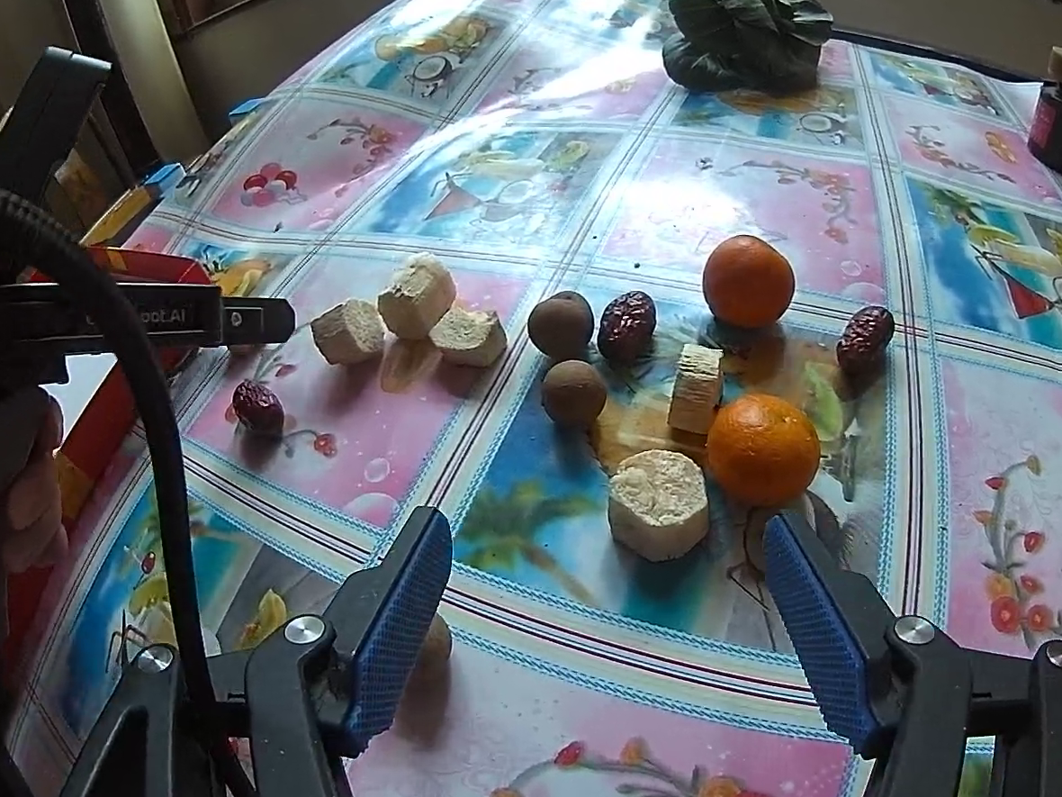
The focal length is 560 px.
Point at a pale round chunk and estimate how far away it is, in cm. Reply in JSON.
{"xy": [658, 503], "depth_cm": 14.9}
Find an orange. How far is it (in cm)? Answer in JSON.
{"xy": [764, 449], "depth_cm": 14.6}
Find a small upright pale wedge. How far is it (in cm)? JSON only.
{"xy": [694, 388], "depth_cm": 16.8}
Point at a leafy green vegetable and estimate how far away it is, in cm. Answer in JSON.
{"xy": [742, 26], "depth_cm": 34.2}
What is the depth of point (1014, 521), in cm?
14.3
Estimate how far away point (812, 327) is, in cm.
20.8
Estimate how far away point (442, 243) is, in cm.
26.6
